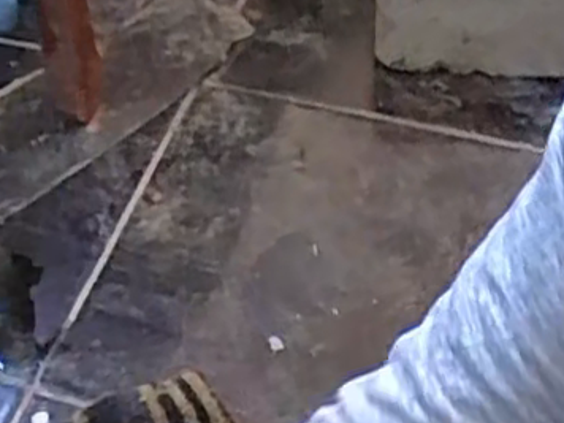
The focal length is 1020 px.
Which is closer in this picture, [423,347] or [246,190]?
[423,347]

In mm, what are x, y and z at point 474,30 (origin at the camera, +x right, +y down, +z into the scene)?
(145, -136, 766)

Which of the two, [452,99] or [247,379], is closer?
[247,379]

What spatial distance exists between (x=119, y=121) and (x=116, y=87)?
3.1 cm

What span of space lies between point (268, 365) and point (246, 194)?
0.148m

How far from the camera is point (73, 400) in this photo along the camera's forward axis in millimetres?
667

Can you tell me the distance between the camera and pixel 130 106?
821mm

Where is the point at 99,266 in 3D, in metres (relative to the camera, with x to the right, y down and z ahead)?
(-0.131, 0.040, 0.730)

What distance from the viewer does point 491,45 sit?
0.775 metres

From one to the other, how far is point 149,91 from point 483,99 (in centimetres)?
26.9

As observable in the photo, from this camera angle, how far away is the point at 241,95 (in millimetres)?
820

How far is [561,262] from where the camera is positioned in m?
0.290

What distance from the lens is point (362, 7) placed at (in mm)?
896

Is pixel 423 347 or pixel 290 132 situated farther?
pixel 290 132

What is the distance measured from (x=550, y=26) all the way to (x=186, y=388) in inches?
15.59

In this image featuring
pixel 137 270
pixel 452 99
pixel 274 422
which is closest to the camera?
pixel 274 422

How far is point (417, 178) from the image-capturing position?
0.757 metres

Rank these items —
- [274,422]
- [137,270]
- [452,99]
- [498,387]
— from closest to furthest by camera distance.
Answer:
[498,387]
[274,422]
[137,270]
[452,99]

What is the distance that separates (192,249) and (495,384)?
451 mm

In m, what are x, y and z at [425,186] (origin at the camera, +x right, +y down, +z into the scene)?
(0.105, -0.019, 0.753)

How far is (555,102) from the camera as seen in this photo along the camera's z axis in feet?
2.552

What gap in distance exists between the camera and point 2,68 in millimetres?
866

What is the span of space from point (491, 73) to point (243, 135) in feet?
0.659
